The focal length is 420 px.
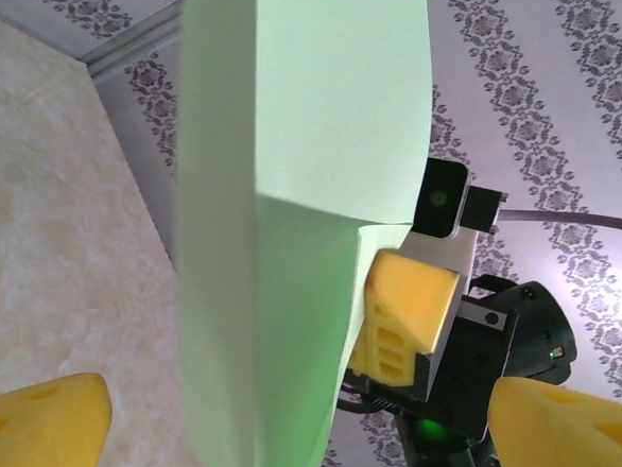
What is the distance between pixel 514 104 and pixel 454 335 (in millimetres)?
564

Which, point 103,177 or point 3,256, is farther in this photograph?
point 103,177

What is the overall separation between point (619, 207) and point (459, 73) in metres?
0.318

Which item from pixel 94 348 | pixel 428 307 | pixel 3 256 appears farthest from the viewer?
pixel 94 348

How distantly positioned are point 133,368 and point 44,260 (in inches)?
6.29

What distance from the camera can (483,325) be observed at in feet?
0.689

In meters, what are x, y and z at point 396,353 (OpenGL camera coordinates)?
(0.033, -0.046, -0.160)

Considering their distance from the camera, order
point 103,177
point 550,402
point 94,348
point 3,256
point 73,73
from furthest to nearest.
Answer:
point 73,73, point 103,177, point 94,348, point 3,256, point 550,402

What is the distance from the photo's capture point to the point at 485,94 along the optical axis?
65.2cm

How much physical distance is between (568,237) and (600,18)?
321 millimetres

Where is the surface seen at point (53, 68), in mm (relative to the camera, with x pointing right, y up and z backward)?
(-370, 237, -587)

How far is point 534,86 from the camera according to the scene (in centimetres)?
64.4

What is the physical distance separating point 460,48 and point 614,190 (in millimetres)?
319

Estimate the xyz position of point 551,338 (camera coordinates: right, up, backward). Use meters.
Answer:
(0.148, -0.064, -0.259)

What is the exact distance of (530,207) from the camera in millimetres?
662

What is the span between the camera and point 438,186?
22.6cm

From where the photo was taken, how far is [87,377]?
0.086 m

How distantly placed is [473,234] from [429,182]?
3.6 cm

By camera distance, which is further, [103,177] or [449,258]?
[103,177]

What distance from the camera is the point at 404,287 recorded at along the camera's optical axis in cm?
14.7

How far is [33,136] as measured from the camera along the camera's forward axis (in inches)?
19.02

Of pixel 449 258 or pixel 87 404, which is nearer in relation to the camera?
pixel 87 404

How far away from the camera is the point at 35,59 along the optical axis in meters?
0.552
